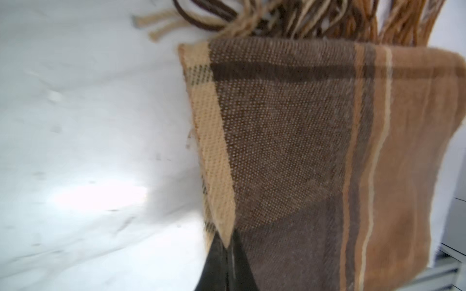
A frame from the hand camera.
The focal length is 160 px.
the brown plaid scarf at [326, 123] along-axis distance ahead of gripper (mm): 37
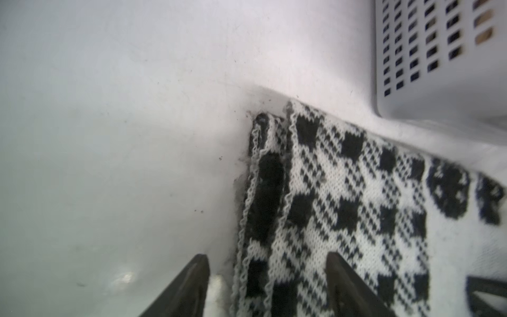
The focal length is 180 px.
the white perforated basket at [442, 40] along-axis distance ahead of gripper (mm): 84
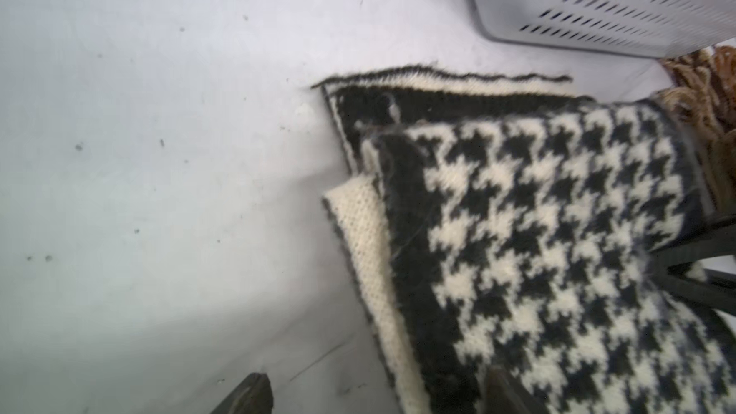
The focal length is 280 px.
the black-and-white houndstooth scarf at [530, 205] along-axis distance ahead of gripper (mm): 49
